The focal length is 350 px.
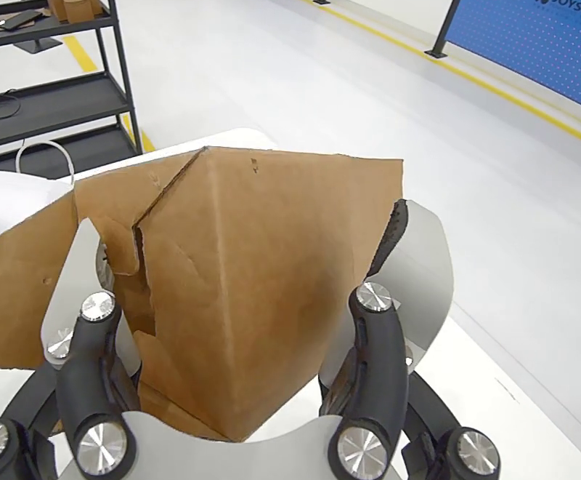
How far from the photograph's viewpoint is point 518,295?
1364 millimetres

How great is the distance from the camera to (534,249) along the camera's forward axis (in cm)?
151.7

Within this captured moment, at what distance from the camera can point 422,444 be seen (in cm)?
8.5

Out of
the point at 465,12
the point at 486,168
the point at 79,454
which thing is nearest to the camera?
the point at 79,454

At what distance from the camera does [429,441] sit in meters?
0.084

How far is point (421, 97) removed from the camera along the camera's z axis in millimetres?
2201

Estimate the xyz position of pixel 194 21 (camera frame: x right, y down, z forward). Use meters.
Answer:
(-0.799, -1.760, 2.601)

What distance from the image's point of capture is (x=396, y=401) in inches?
2.86

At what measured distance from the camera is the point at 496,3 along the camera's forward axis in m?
2.276

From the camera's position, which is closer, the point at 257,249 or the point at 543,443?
the point at 257,249

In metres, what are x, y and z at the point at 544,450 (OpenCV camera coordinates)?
(0.283, 0.236, 0.423)

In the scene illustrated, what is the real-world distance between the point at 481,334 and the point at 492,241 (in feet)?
1.467

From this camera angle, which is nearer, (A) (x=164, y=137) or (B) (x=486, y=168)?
(A) (x=164, y=137)

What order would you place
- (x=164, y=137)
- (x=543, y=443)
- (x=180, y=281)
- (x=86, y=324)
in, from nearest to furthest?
(x=86, y=324), (x=180, y=281), (x=543, y=443), (x=164, y=137)

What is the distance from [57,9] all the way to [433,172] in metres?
1.697

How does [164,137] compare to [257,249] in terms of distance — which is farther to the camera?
[164,137]

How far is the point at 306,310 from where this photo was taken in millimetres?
125

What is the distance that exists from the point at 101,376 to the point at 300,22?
129.44 inches

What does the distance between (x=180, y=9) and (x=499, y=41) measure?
2.484 m

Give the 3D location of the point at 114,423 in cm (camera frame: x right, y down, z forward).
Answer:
(-3.1, 3.2, 5.9)

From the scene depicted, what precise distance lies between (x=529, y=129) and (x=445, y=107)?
0.501m

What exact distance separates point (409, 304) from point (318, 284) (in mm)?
45

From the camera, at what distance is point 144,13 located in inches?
102.58
